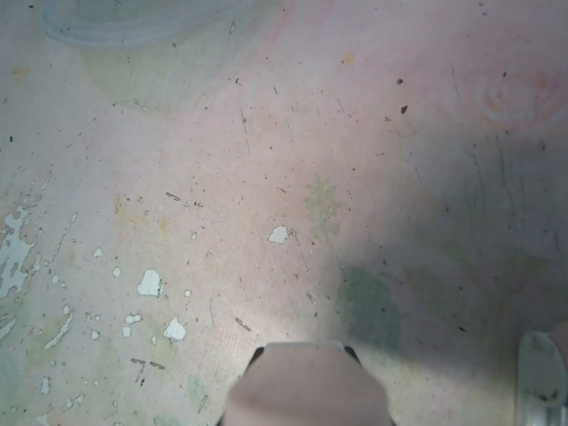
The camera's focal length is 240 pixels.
How far back from the surface at (150,344) is the surface at (89,203) along the optical axis?
Answer: 3 cm.
At what distance from the camera does the surface at (371,347) appear?
1: 12 cm
2: 21 cm
3: 7 cm
4: 36 cm
Answer: 1
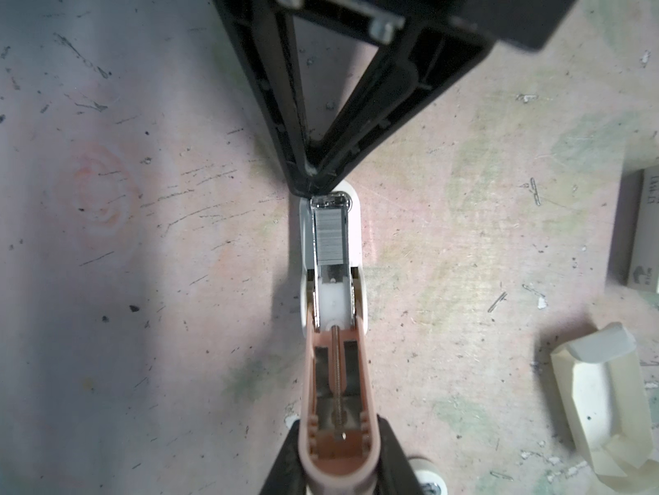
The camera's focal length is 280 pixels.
At what distance from the camera does the surface at (493,399) appear?
1: 14 cm
2: 25 cm
3: 45 cm
Answer: 1
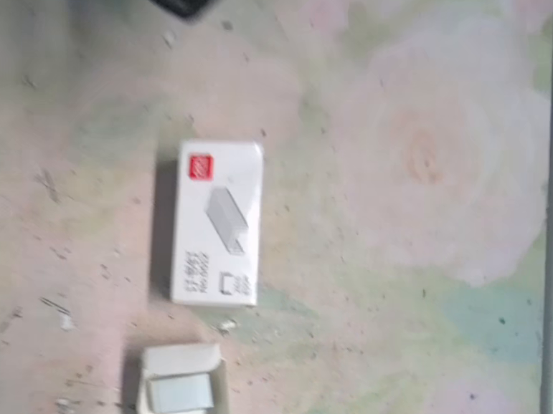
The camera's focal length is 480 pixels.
At what distance from the camera does the surface at (528,344) appear?
1: 34 cm
2: 22 cm
Answer: 2
